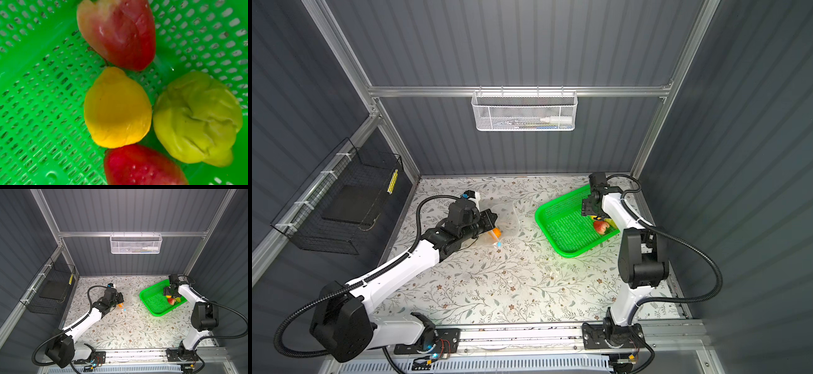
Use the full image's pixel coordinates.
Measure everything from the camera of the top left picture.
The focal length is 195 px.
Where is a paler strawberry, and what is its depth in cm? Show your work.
Position in the image: (117, 22)
Edge pixels: (94, 49), (149, 7)
Size in the image = sqrt((149 - 94)**2 + (49 - 7)**2) = 69 px
True size ~ 5.3 cm
Distance = focal length * true size / size in the image = 195 * 5.3 / 69 = 15.0 cm
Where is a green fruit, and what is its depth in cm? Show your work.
Position in the image: (198, 117)
Edge pixels: (185, 162), (209, 75)
Size in the image = sqrt((209 - 185)**2 + (162 - 75)**2) = 90 px
True size ~ 6.7 cm
Distance = focal length * true size / size in the image = 195 * 6.7 / 90 = 14.5 cm
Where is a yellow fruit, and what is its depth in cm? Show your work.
Position in the image: (117, 108)
Edge pixels: (93, 140), (139, 84)
Size in the image = sqrt((139 - 93)**2 + (140 - 84)**2) = 72 px
True size ~ 5.3 cm
Distance = focal length * true size / size in the image = 195 * 5.3 / 72 = 14.4 cm
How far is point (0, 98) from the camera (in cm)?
18.1
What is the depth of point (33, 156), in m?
0.184
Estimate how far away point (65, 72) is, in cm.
18.6
